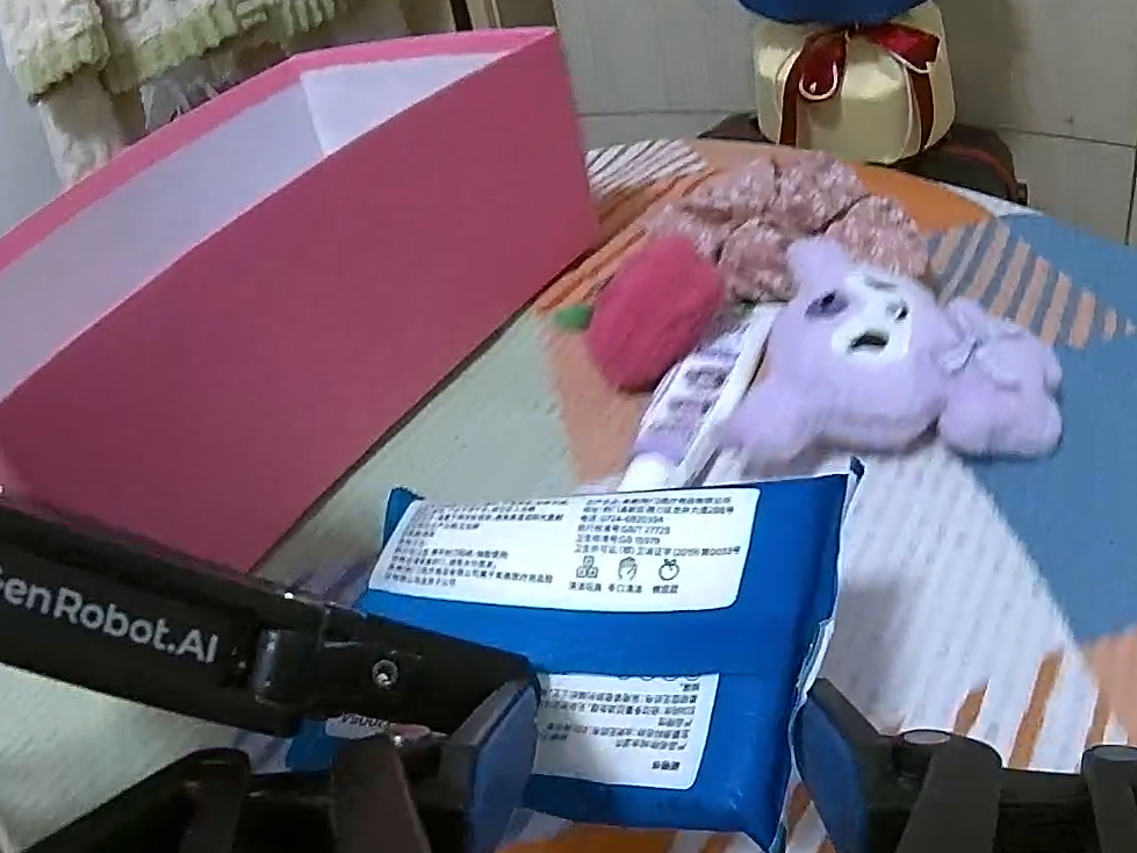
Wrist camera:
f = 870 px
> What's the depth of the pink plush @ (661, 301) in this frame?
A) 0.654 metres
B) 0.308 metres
B)
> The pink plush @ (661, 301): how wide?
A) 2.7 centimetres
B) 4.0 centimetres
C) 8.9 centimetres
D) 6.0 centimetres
B)
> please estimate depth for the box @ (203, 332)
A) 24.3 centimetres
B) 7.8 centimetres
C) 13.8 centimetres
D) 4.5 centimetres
A)
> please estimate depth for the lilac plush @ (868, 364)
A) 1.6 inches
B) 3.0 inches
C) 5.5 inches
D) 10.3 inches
D)
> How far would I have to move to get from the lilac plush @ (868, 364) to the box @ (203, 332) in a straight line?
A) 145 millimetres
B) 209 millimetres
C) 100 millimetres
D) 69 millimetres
B)
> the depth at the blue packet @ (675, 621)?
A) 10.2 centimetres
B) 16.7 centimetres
B)
